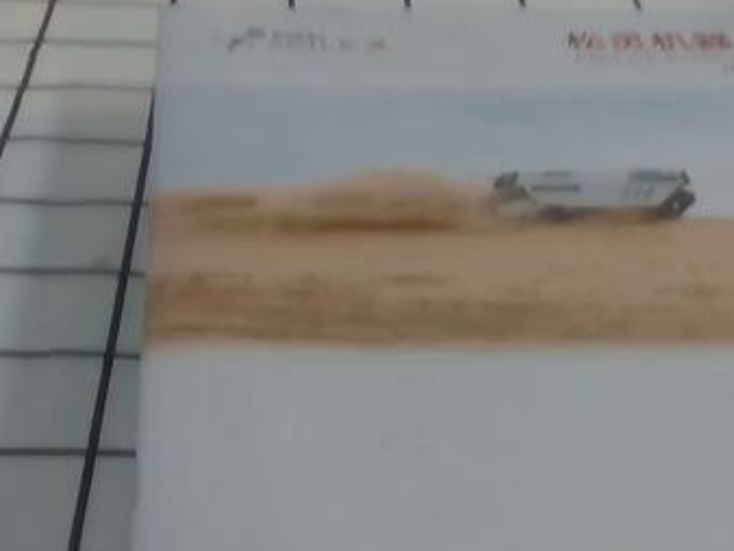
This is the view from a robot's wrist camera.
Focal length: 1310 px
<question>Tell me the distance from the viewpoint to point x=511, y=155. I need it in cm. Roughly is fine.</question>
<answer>About 36 cm</answer>
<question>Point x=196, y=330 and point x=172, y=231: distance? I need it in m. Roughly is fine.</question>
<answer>About 0.04 m</answer>
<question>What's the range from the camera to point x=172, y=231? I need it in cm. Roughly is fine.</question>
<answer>About 31 cm</answer>
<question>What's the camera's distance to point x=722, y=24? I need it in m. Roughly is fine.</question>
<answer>About 0.43 m</answer>
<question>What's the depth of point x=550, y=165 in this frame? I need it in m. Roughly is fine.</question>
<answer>About 0.35 m</answer>
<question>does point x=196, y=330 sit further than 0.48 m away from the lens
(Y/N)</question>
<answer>N</answer>
